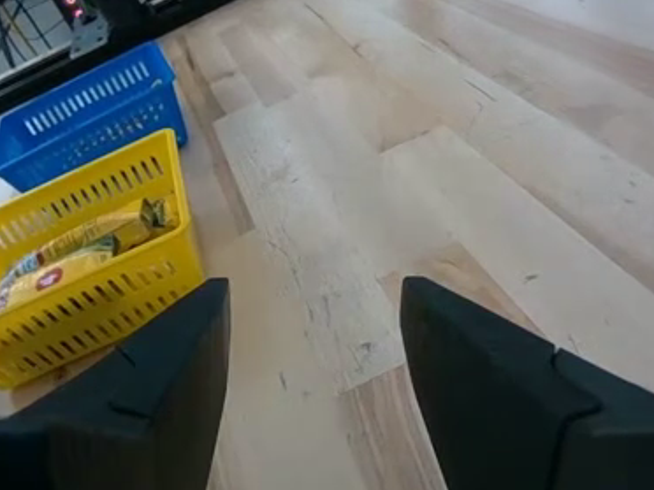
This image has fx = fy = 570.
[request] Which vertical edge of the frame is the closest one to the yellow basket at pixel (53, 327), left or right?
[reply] Left
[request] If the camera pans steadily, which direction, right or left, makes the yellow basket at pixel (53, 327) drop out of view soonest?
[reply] Right
